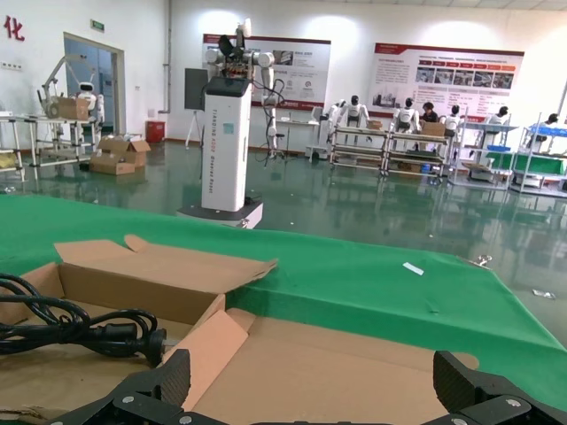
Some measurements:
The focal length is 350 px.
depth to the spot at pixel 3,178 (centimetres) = 405.9
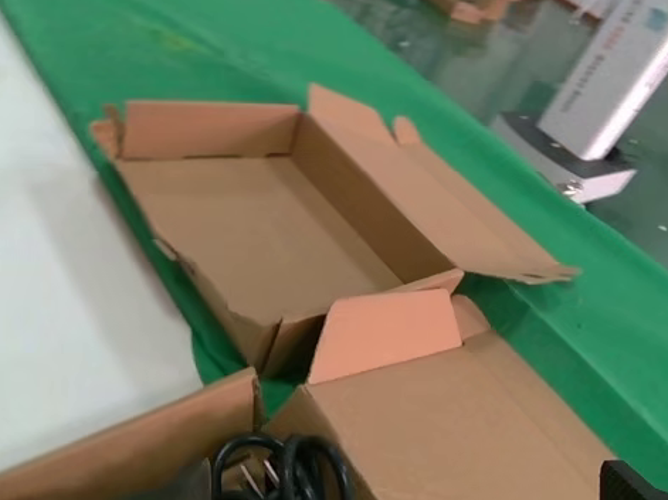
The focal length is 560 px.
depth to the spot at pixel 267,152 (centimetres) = 55.7
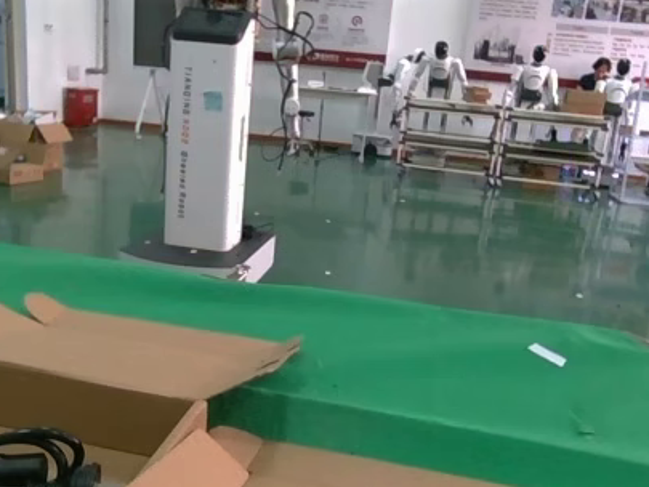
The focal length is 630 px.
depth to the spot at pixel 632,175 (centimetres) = 621.6
